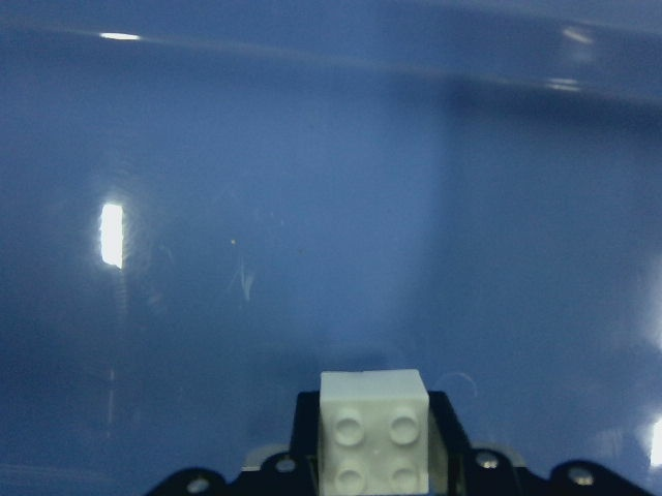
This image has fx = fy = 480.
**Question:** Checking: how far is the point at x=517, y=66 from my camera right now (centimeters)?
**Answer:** Around 15 cm.

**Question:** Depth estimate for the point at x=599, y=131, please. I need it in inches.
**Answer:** Around 6 in.

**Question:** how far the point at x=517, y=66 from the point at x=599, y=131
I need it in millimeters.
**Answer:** Straight line: 39 mm.

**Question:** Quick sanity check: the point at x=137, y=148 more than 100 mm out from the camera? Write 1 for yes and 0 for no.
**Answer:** 1

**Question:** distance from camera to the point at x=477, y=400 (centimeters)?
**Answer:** I'd say 17 cm.

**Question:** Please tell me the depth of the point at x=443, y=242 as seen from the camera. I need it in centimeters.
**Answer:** Close to 16 cm.

